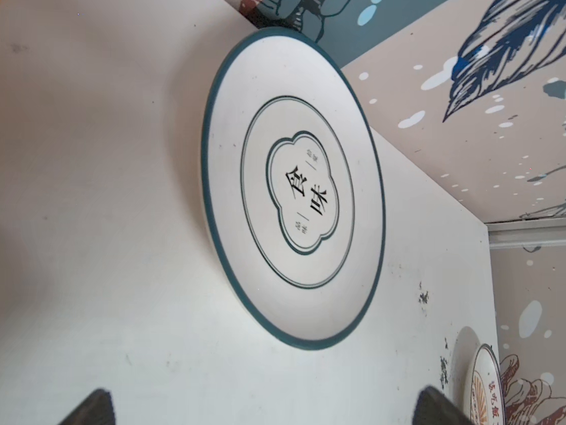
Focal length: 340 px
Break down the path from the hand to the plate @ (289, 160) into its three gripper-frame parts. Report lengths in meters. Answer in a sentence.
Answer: That's 0.020 metres to the right, 0.015 metres up and 0.148 metres forward.
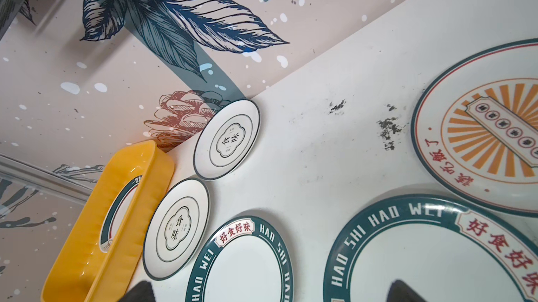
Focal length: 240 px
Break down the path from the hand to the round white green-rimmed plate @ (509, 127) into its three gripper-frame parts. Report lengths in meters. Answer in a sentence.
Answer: That's 0.236 metres to the right, 0.008 metres up and 0.154 metres forward.
